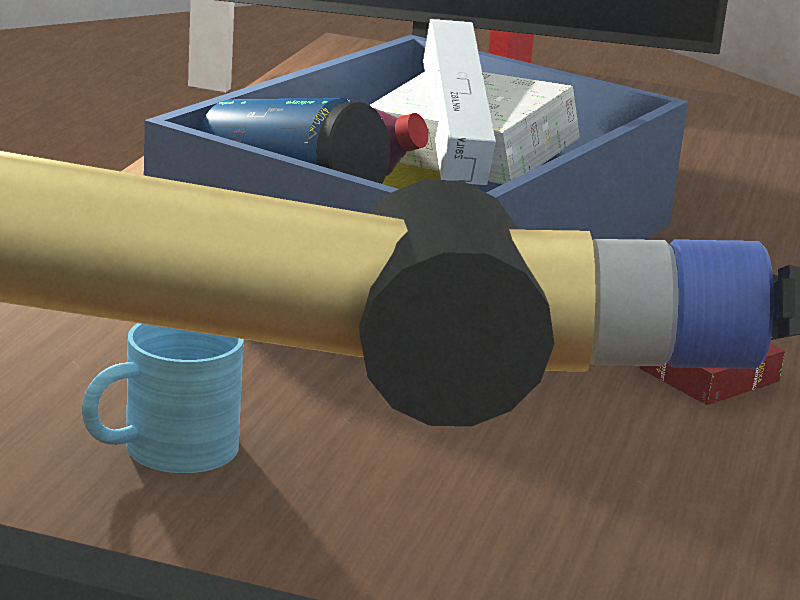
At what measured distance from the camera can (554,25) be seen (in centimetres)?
175.0

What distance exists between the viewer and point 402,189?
0.869m

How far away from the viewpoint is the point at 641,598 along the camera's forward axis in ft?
3.261

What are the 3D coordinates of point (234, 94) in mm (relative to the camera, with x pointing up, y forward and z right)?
(176, 1446, -141)

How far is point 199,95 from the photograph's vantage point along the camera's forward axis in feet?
14.059

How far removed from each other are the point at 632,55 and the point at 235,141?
3792 mm

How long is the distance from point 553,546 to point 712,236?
0.596 metres

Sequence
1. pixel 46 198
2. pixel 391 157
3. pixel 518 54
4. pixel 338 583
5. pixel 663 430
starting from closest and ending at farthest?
pixel 46 198, pixel 338 583, pixel 663 430, pixel 391 157, pixel 518 54

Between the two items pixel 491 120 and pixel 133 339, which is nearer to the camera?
pixel 133 339

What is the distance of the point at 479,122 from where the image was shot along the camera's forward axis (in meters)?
1.424

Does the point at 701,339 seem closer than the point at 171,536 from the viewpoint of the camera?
Yes

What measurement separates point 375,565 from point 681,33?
35.56 inches

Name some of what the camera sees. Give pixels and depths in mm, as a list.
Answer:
- mug (174,399): 1065 mm

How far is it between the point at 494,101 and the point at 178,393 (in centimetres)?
52.3

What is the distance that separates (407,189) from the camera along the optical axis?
2.841 ft

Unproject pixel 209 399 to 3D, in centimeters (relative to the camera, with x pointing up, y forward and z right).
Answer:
(-6.3, 107.1, -12.1)

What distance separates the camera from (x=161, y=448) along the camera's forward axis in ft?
3.546

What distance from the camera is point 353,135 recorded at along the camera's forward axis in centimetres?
133.2
